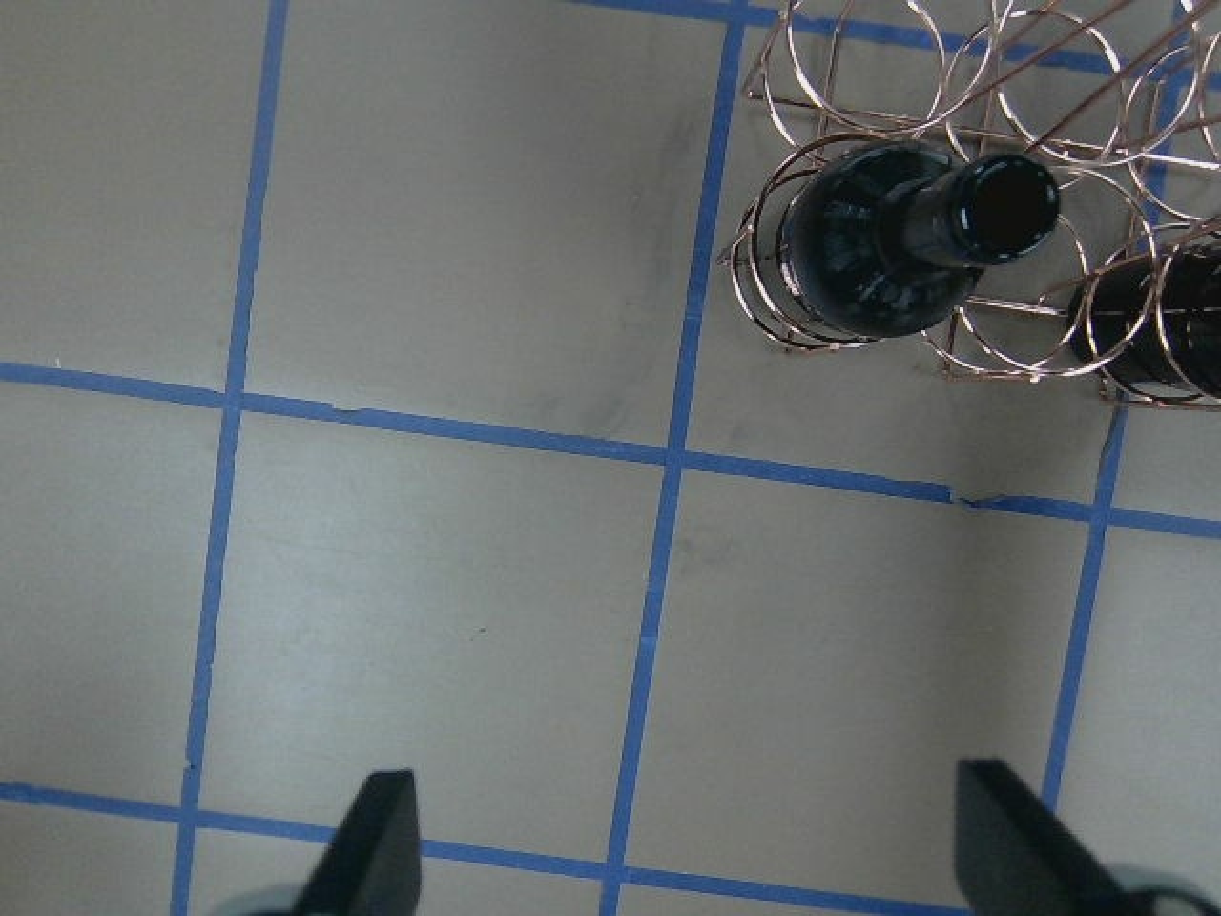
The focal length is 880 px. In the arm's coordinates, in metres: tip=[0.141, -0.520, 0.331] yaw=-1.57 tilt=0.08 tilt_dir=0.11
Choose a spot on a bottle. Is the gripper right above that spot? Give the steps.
Bottle: at (891, 233)
Spot straight below the gripper: (644, 554)
Error right in the image ≈ 0.078 m
Error up in the image ≈ 0.129 m
Image right, in the arm's axes = (cos(yaw), sin(yaw)) = (cos(-1.57), sin(-1.57)) = (0.001, -1.000)
Image up, in the arm's axes = (-sin(yaw), cos(yaw)) = (1.000, 0.001)
Move = error right × image right + error up × image up = 0.078 × (0.001, -1.000) + 0.129 × (1.000, 0.001) = (0.129, -0.078) m
Goal = tip + move = (0.141, -0.520) + (0.129, -0.078) = (0.270, -0.598) m
Length of the move = √(0.129² + (-0.078)²) = 0.151 m
Lined up (within 0.02 m)? 0.151 ≥ 0.02, so no
